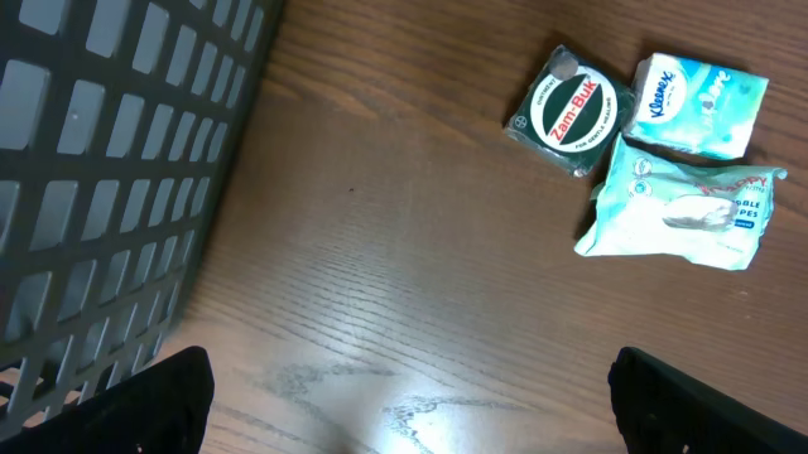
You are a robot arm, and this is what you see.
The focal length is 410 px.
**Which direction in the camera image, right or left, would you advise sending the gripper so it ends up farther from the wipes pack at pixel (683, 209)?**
left

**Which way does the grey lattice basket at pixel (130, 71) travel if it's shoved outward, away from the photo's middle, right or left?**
left

